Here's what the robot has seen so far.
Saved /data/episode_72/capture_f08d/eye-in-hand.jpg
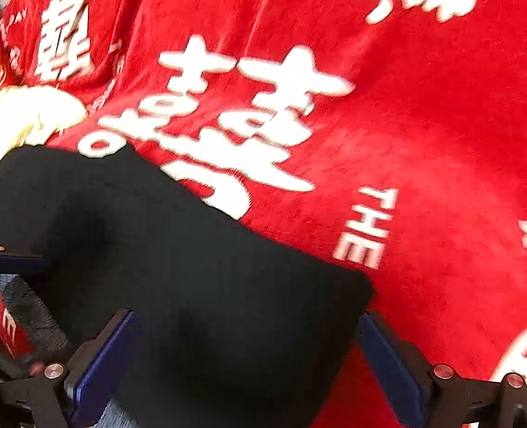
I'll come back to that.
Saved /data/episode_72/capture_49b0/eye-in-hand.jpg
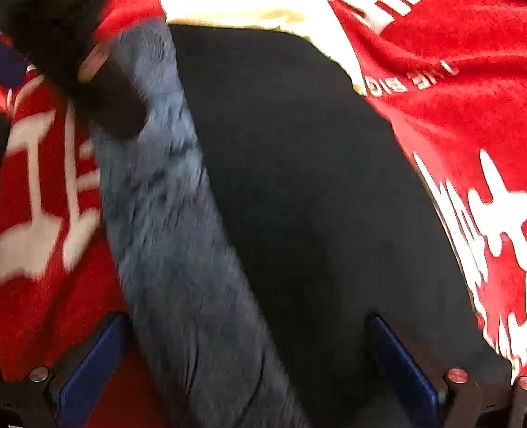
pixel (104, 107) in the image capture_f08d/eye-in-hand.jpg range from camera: 47.8 cm
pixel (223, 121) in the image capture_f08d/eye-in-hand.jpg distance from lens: 35.5 cm
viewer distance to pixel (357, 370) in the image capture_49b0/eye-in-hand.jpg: 10.1 cm
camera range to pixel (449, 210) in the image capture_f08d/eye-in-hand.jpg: 24.3 cm
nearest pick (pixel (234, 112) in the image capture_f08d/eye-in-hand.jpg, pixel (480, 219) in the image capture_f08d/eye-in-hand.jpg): Pixel (480, 219) in the image capture_f08d/eye-in-hand.jpg
